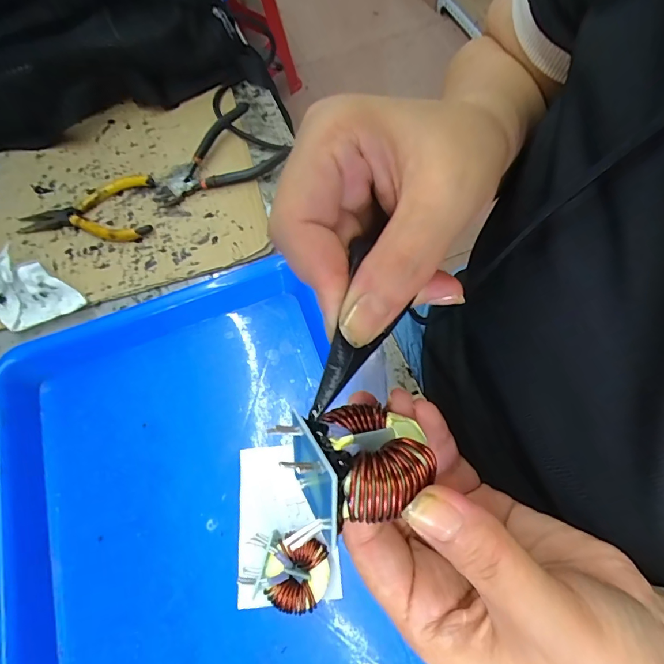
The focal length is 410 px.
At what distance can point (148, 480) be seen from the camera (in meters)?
0.288

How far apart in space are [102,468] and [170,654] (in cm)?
12.6

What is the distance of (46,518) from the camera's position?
28.3 centimetres

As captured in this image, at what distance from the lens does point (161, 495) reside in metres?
0.283

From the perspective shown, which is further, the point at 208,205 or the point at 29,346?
the point at 208,205

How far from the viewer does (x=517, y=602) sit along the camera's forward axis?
119mm

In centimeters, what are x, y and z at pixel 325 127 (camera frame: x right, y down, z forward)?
(-0.2, -6.7, 13.5)

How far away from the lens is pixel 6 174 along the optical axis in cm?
42.0

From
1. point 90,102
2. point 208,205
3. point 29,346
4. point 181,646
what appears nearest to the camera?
point 181,646

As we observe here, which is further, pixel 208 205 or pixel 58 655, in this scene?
pixel 208 205

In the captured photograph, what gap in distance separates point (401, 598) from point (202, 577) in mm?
170

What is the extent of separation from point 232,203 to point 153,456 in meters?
0.228

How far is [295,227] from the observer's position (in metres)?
0.132

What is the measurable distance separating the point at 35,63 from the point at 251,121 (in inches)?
8.03

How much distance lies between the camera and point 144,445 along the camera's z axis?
298mm

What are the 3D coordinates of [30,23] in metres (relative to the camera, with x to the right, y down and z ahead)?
(-0.282, -0.289, 0.387)

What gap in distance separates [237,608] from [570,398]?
0.227 m

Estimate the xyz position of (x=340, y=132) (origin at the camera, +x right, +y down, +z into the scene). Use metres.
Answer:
(0.003, -0.065, 0.134)

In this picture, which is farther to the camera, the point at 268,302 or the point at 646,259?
the point at 268,302

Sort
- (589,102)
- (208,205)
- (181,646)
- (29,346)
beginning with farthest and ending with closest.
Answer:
1. (208,205)
2. (29,346)
3. (181,646)
4. (589,102)

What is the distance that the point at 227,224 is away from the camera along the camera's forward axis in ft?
1.220

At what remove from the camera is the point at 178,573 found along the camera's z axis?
0.865 ft

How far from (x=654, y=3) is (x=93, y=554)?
40.6 centimetres
